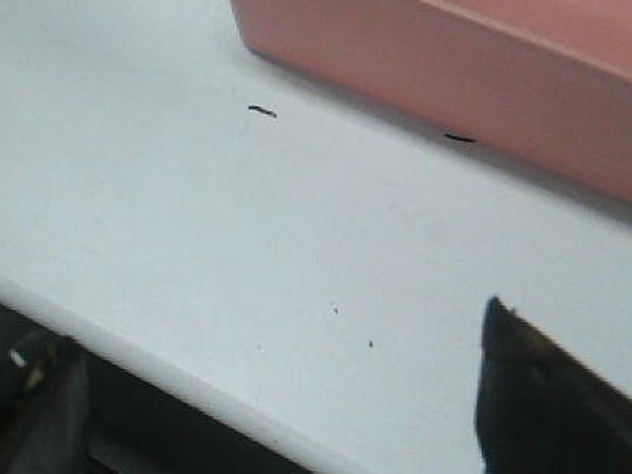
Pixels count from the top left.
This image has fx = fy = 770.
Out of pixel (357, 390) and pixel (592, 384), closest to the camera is pixel (592, 384).
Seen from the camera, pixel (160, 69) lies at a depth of 15.3 inches.
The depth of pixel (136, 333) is 13.5 inches.
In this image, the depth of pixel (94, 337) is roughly 13.5 inches.
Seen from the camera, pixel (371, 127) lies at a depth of 15.0 inches.
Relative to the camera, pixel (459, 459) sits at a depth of 13.0 inches.
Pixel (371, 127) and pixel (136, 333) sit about 5.9 inches from each other.
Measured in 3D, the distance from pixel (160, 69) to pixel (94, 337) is 5.5 inches.
